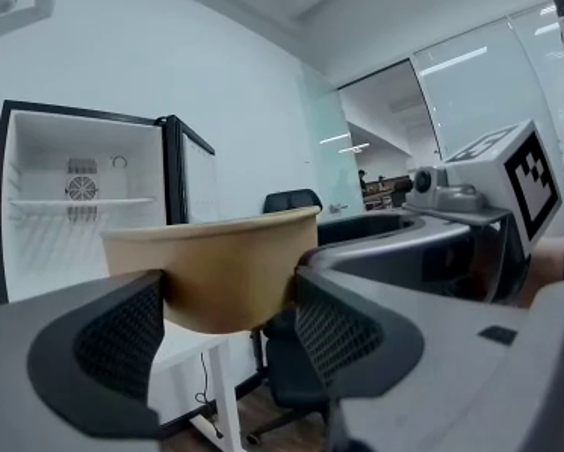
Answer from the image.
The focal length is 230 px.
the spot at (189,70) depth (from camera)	95.6 centimeters
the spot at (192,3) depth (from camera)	95.0 centimeters
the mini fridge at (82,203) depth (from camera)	38.8 centimeters
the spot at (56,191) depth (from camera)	44.9 centimeters
